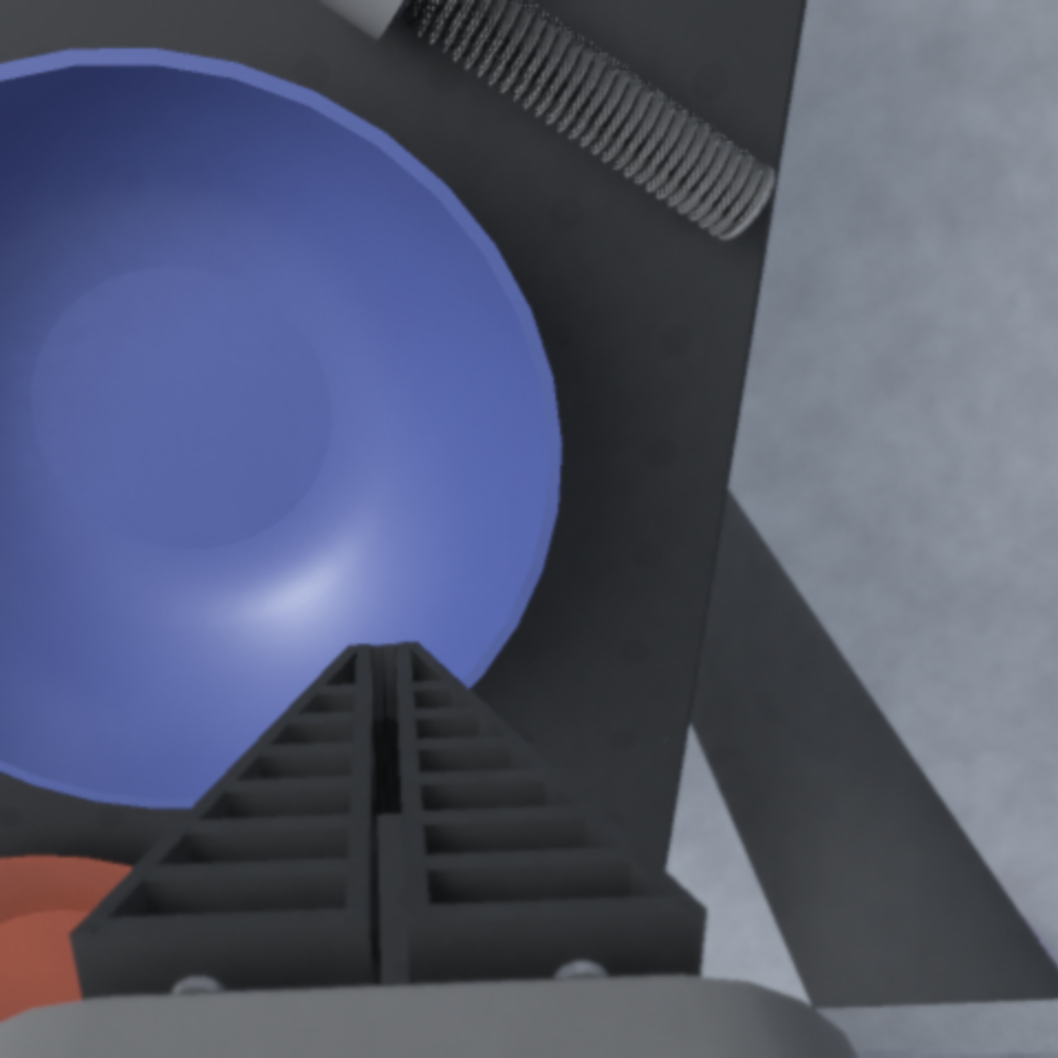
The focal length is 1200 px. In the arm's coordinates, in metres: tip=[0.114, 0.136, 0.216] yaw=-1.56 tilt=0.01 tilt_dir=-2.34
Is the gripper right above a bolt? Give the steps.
Bolt: at (589, 102)
Where the gripper would land: (375, 381)
Error right in the image ≈ 0.050 m
Error up in the image ≈ 0.068 m
Image right, in the arm's axes = (cos(yaw), sin(yaw)) = (cos(-1.56), sin(-1.56)) = (0.011, -1.000)
Image up, in the arm's axes = (-sin(yaw), cos(yaw)) = (1.000, 0.011)
Move = error right · image right + error up · image up = 0.050 · (0.011, -1.000) + 0.068 · (1.000, 0.011) = (0.069, -0.049) m
Goal = tip + move = (0.114, 0.136) + (0.069, -0.049) = (0.183, 0.087) m
Length of the move = √(0.069² + (-0.049)²) = 0.085 m
Lined up (within 0.02 m)? 0.085 ≥ 0.02, so no
